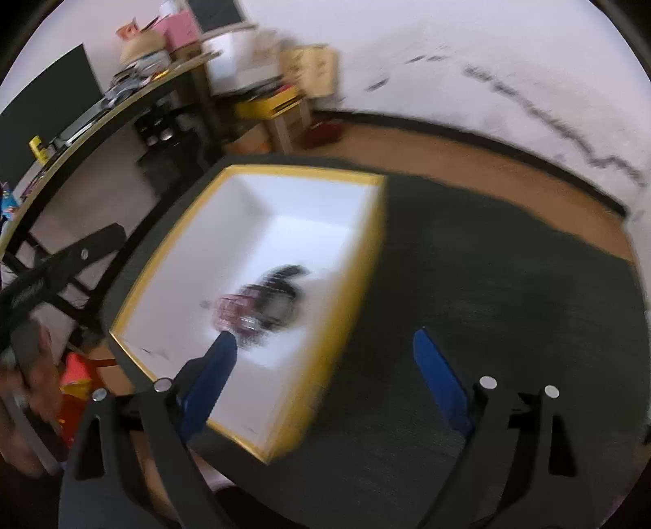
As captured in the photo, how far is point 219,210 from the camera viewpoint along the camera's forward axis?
0.354m

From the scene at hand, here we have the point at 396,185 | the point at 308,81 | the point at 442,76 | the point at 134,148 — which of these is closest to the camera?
the point at 396,185

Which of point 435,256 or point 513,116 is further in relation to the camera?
point 513,116

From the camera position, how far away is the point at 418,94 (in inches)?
44.69

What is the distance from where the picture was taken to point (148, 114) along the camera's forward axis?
0.723 metres

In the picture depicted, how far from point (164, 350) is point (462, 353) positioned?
1.319 ft

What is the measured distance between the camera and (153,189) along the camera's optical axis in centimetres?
107.0

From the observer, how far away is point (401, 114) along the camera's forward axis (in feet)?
4.283

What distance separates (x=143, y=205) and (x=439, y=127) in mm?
1807

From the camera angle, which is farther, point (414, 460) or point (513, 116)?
point (513, 116)

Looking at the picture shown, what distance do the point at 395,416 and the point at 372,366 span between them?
6.7 centimetres

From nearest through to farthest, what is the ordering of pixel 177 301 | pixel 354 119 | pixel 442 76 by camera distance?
pixel 177 301
pixel 442 76
pixel 354 119

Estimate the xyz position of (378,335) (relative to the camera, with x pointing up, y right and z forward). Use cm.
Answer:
(-8.3, 6.2, 28.7)

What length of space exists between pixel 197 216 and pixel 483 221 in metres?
0.452

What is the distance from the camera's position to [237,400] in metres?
0.257

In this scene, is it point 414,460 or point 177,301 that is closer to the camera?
point 414,460

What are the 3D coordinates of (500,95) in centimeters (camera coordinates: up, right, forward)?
(94.5, 96.0, 87.2)

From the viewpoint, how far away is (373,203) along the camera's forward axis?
0.865 feet

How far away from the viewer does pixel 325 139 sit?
1.366m

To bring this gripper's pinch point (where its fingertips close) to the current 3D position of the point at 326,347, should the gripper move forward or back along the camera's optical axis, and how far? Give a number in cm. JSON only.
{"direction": "forward", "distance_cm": 9.1}

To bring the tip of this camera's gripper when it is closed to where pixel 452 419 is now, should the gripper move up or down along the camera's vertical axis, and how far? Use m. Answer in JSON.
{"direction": "down", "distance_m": 0.018}

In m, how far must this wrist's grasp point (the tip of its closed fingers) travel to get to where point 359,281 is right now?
0.167

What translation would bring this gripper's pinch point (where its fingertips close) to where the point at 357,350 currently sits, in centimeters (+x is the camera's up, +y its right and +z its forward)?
(-6.1, 3.4, 15.1)

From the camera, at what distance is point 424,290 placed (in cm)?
30.9

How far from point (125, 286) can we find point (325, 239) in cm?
43.1

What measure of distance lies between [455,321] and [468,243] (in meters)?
0.134

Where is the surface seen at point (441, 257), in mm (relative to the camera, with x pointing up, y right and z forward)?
(14, 165, 332)
